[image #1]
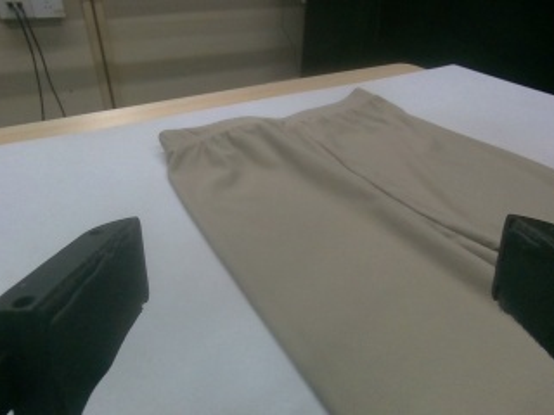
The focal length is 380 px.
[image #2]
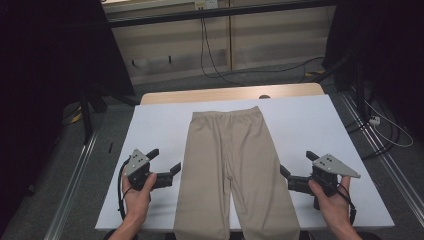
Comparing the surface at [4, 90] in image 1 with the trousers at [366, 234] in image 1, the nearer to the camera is the trousers at [366, 234] in image 1.
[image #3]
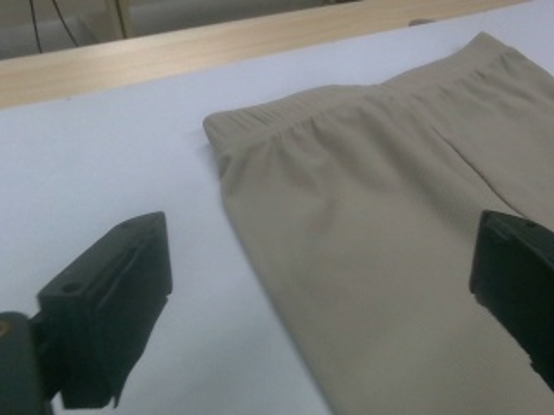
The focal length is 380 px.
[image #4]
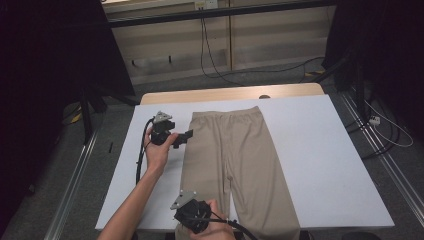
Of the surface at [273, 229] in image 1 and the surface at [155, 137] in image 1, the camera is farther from the surface at [155, 137] in image 1.
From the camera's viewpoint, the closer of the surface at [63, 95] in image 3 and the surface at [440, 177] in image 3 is the surface at [440, 177] in image 3.
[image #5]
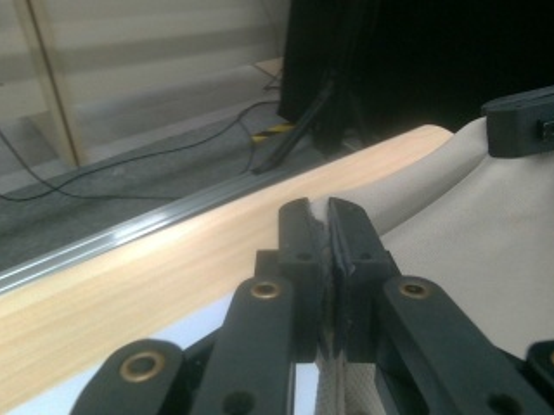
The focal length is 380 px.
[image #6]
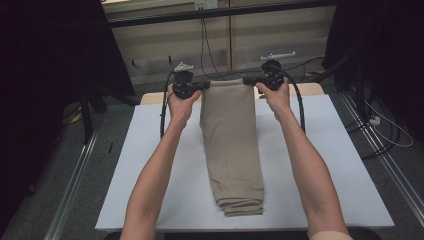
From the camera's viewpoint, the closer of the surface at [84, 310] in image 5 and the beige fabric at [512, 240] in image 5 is the beige fabric at [512, 240] in image 5.
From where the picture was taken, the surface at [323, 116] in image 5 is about fifty-nine inches away.
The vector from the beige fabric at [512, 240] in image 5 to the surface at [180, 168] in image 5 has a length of fifty-four inches.
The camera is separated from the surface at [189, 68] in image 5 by fifty-six inches.
